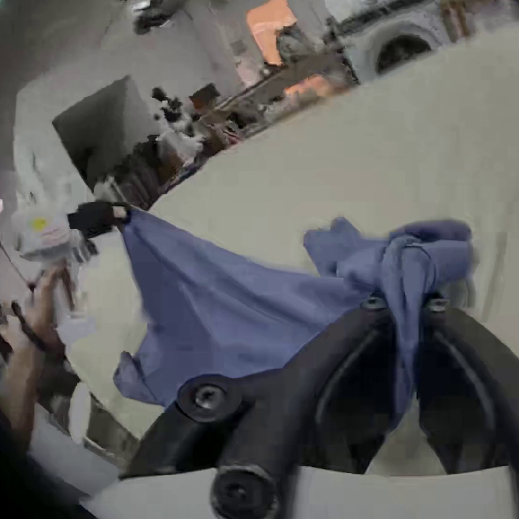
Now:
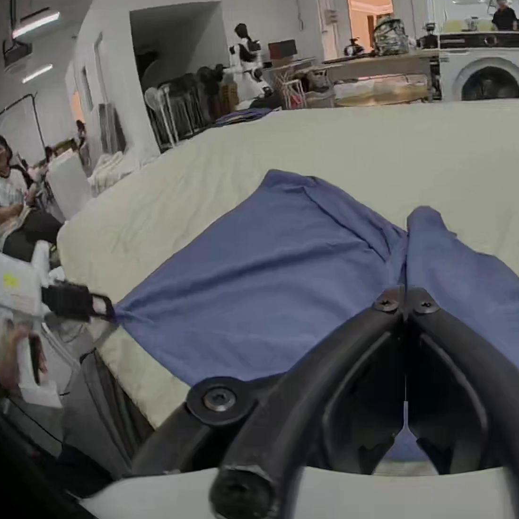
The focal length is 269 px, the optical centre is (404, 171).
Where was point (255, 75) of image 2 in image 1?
[188, 131]
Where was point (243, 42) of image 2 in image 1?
[164, 105]
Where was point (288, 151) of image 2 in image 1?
[229, 189]
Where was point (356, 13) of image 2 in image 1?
[261, 34]
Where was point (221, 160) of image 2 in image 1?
[176, 223]
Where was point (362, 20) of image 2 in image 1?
[269, 38]
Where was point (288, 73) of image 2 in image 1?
[215, 116]
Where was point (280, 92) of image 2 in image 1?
[218, 138]
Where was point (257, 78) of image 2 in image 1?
[190, 133]
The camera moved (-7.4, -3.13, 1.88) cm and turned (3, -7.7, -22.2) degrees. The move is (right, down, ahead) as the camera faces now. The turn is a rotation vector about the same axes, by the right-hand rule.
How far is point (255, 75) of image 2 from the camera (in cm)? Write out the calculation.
In image 1: (188, 131)
Lens distortion: too large to triangulate
Depth: about 356.0 cm
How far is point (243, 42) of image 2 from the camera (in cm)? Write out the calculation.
In image 1: (164, 105)
Lens distortion: too large to triangulate
Depth: about 324.8 cm
